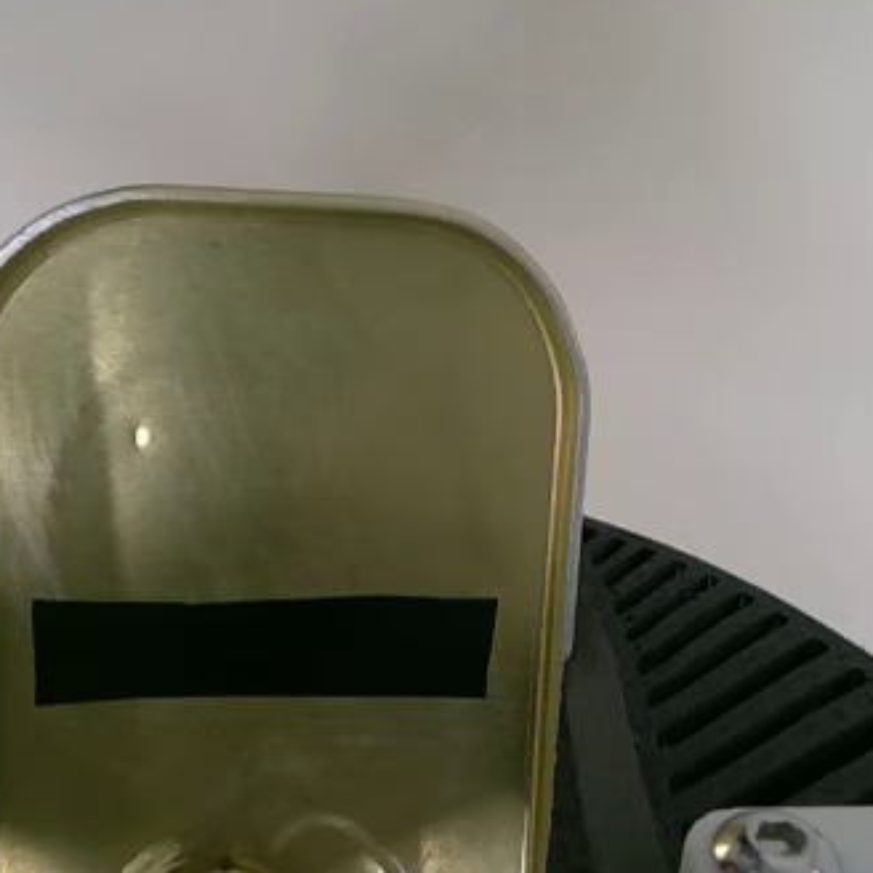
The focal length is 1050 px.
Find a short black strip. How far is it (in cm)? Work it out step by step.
Location: (262, 650)
Opposite edges: (36, 653), (491, 649)
Size in the image = √((491 − 36)² + (653 − 649)²) = 455 px
True size ≈ 4.1 cm
Distance = focal length × true size / size in the image = 1050 × 4.1 / 455 = 9.5 cm
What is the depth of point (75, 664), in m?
0.09
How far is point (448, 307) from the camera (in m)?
0.09
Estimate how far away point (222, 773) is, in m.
0.09
